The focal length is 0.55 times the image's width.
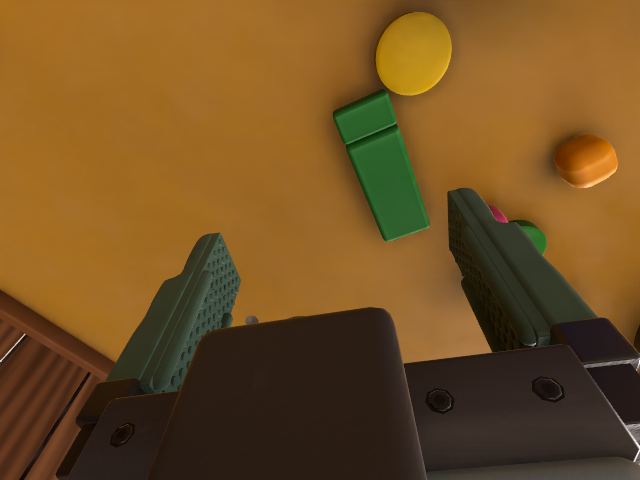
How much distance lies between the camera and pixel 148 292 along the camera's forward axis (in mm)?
272

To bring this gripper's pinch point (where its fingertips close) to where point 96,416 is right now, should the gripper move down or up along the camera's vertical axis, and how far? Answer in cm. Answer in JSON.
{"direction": "down", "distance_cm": 4.3}

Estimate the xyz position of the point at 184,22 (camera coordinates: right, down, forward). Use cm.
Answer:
(-6.5, -10.5, 17.6)

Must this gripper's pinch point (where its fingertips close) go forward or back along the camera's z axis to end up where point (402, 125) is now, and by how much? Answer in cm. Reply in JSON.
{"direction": "forward", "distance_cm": 4.3}

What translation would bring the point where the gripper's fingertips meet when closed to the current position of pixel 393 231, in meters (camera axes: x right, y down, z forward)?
(0.038, -0.005, 0.065)

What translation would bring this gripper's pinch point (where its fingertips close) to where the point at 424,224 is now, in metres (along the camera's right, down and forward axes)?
(0.056, -0.009, 0.061)

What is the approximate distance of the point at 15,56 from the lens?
185mm

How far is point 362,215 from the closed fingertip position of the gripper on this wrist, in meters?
0.08

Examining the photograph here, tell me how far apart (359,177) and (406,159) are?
0.03 meters

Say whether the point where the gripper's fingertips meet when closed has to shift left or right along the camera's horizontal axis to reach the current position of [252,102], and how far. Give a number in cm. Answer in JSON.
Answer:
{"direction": "left", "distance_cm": 4.3}

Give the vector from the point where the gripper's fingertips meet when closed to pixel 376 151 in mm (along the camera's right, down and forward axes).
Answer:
(24, -47, 37)

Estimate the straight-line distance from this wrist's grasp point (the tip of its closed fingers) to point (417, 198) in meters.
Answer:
0.08

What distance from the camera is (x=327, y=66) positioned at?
0.609 ft

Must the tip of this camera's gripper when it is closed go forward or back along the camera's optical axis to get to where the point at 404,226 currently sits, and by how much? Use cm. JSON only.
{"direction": "forward", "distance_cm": 6.2}

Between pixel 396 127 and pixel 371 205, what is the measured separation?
0.05 metres

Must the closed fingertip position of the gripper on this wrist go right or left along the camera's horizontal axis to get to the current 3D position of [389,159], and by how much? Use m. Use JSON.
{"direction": "right", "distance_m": 0.031}

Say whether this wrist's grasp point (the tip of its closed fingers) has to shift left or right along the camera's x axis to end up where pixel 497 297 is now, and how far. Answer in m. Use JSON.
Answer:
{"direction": "right", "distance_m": 0.040}

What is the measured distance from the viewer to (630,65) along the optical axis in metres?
0.18

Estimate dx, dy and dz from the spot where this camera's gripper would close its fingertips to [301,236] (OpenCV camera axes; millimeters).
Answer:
(-19, -2, 84)

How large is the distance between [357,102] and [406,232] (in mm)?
83
